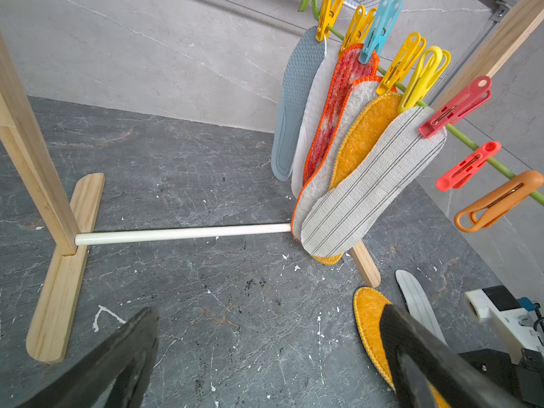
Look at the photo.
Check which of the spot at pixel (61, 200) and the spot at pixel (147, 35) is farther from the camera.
spot at pixel (147, 35)
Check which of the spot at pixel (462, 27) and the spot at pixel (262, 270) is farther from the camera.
spot at pixel (462, 27)
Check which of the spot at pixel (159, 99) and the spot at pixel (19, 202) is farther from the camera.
spot at pixel (159, 99)
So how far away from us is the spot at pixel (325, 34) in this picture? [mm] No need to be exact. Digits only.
306
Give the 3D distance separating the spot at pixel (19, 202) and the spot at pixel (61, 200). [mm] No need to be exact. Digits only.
132
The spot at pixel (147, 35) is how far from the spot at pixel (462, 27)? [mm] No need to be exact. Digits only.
729
